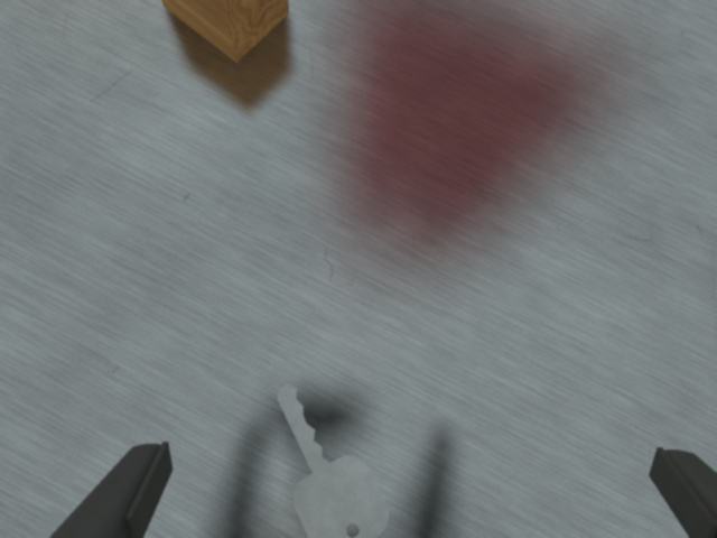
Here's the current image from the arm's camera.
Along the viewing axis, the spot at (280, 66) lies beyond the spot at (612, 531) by 37 mm.
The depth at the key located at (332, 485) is 169 mm.
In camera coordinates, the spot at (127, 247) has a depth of 188 mm.
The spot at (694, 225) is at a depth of 207 mm.
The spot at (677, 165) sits 214 mm from the camera.
